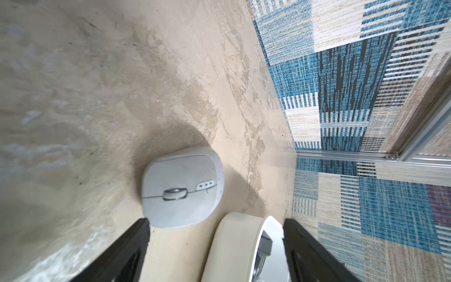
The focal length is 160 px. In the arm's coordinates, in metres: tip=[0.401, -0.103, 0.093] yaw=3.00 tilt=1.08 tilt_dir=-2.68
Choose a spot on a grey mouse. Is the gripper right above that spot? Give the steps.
Grey mouse: at (182, 188)
Going straight down, the gripper lands at: (170, 210)
Offset right in the picture: about 0.008 m
Offset up in the picture: about 0.014 m
Picture right, in the arm's axes = (cos(yaw), sin(yaw)) = (cos(3.00), sin(3.00)) = (-0.990, 0.141)
Picture up, in the arm's axes = (-sin(yaw), cos(yaw)) = (-0.141, -0.990)
Move = offset right * picture right + offset up * picture up = 0.008 * (-0.990, 0.141) + 0.014 * (-0.141, -0.990) = (-0.010, -0.013) m
New position = tip + move = (0.401, -0.103) + (-0.010, -0.013) = (0.391, -0.116) m
Length of the move = sqrt((-0.010)^2 + (-0.013)^2) = 0.016 m
Lined up (within 0.02 m)? 0.016 < 0.02, so yes
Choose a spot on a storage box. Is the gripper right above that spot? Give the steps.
Storage box: at (234, 243)
Going straight down, the gripper lands at: (170, 210)
Offset right in the picture: about 0.088 m
Offset up in the picture: about -0.061 m
Picture right, in the arm's axes = (cos(yaw), sin(yaw)) = (cos(3.00), sin(3.00)) = (-0.990, 0.141)
Picture up, in the arm's axes = (-sin(yaw), cos(yaw)) = (-0.141, -0.990)
Move = offset right * picture right + offset up * picture up = 0.088 * (-0.990, 0.141) + (-0.061) * (-0.141, -0.990) = (-0.079, 0.073) m
New position = tip + move = (0.401, -0.103) + (-0.079, 0.073) = (0.322, -0.030) m
Length of the move = sqrt((-0.079)^2 + 0.073^2) = 0.108 m
Lined up (within 0.02 m)? 0.108 >= 0.02, so no
